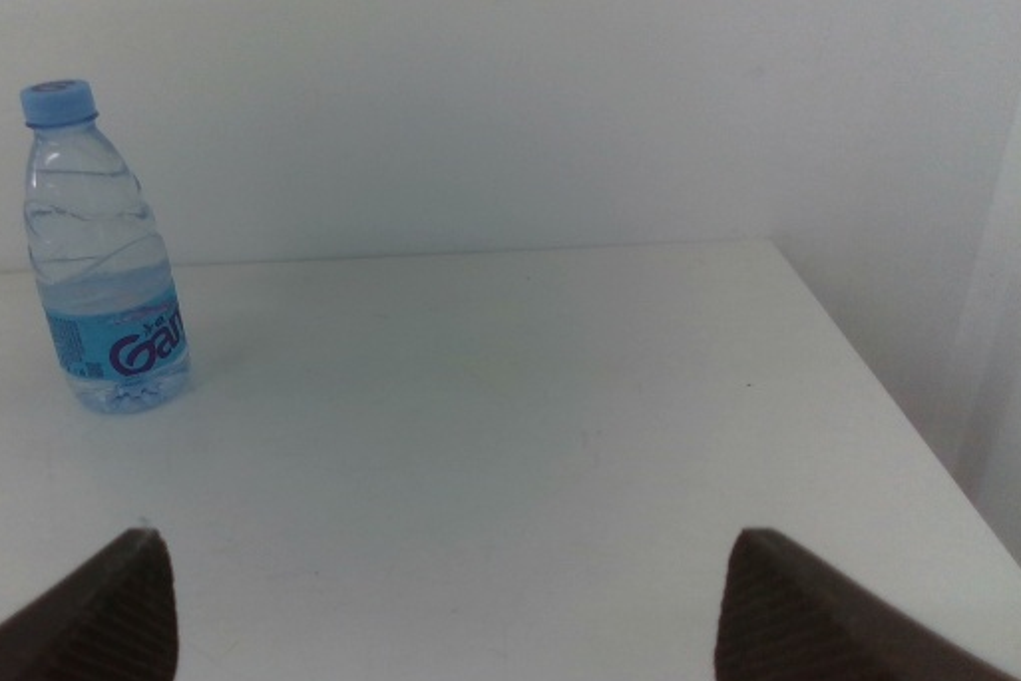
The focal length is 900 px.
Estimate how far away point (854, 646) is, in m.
0.087
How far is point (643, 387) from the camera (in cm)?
48.2
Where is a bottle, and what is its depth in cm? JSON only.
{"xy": [96, 247], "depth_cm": 44.0}
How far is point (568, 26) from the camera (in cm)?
56.5
